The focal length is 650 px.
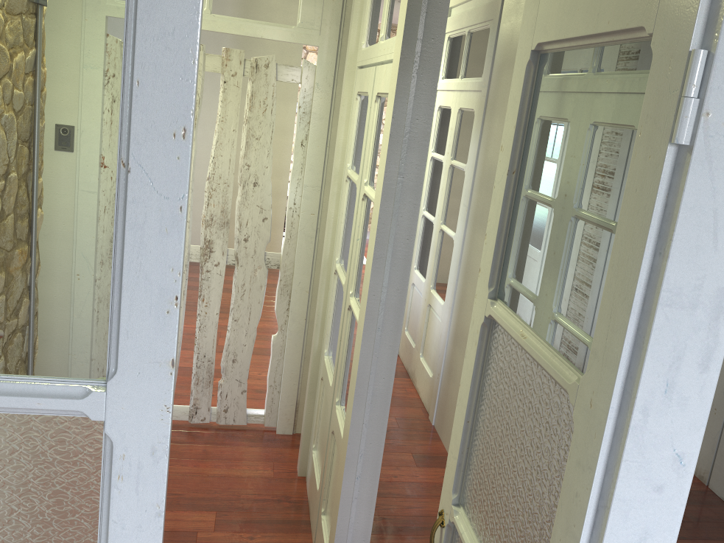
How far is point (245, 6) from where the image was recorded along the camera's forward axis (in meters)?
6.46

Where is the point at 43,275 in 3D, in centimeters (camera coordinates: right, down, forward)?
(-32, 0, 66)

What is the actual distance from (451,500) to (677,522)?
556 mm

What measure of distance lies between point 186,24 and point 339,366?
2.12 meters

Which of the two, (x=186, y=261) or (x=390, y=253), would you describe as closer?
(x=390, y=253)

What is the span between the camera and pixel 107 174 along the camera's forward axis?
64 cm

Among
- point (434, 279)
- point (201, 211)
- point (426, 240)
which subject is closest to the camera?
point (434, 279)

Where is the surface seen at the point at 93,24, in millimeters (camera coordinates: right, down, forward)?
(-253, -232, 601)

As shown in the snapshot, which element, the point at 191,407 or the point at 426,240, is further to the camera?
the point at 426,240

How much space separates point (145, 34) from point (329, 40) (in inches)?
112

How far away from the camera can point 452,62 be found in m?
4.72

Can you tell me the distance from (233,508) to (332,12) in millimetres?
2470

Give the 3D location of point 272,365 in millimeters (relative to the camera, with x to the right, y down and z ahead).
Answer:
(-511, 534, 3772)

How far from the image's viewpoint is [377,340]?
2.00 metres

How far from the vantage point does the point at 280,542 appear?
9.67 feet

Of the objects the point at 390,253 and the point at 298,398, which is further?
the point at 298,398

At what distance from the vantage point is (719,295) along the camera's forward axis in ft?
2.46

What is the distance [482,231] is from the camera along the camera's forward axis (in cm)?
358

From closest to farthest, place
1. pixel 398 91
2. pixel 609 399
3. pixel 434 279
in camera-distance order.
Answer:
pixel 609 399 → pixel 398 91 → pixel 434 279

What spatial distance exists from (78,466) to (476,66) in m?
6.87

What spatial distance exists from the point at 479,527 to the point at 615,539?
1.42ft

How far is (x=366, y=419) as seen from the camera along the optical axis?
207 centimetres

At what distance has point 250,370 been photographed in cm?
461
